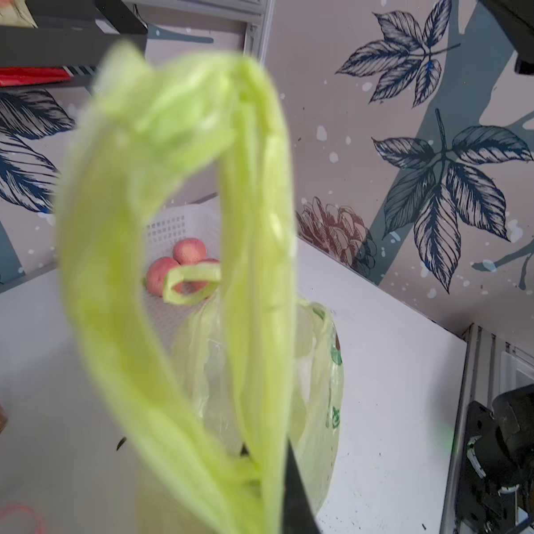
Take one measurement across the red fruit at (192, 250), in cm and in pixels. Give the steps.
Physical span ~ 6.3 cm
Edges: (172, 252), (206, 250)
Span in pixels = sqrt((206 - 172)**2 + (252 - 250)**2) = 34 px
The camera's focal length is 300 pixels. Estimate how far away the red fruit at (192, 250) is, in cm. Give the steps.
Depth = focal length * physical span / span in pixels = 300 * 6.3 / 34 = 55.6 cm
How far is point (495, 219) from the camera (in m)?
0.600
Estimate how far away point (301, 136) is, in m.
0.767
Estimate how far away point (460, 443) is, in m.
0.478
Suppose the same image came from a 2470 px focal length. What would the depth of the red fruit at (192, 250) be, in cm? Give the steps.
Depth = focal length * physical span / span in pixels = 2470 * 6.3 / 34 = 457.7 cm
